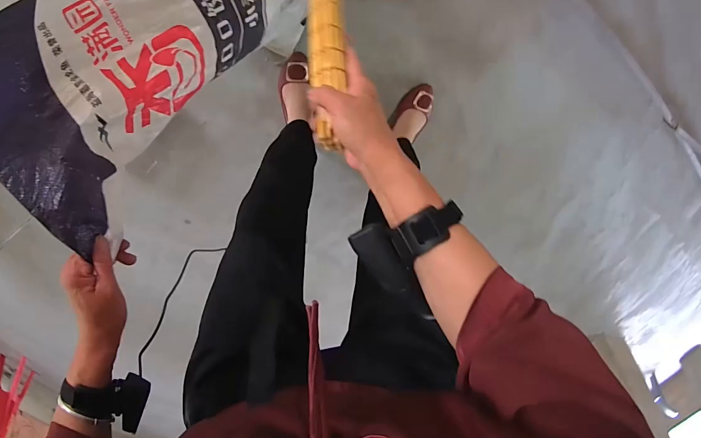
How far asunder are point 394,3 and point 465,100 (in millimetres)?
345

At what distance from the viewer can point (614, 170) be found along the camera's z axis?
1248 mm

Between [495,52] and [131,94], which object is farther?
[495,52]

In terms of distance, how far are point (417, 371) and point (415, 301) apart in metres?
0.154

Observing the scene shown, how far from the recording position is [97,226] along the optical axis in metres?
0.328

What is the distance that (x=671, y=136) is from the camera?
1133mm

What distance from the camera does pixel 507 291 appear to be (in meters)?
0.328

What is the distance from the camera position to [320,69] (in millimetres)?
403

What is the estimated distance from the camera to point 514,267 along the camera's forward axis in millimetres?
1509

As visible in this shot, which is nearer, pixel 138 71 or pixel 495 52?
pixel 138 71

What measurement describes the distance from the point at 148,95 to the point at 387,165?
0.270 metres

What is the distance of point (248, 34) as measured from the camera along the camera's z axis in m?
0.502

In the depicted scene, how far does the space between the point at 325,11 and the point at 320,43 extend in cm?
5.4

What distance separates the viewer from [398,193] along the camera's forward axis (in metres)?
0.366

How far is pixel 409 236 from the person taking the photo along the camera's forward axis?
0.356 m

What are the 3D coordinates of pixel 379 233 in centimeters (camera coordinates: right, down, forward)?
(2.7, 1.4, 36.3)

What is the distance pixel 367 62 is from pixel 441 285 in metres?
0.675

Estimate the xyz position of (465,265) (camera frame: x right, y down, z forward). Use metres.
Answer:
(0.100, 0.043, 0.330)

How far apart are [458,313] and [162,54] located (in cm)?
41.7

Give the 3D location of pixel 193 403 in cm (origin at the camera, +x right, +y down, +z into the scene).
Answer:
(-20.5, 25.2, 44.0)
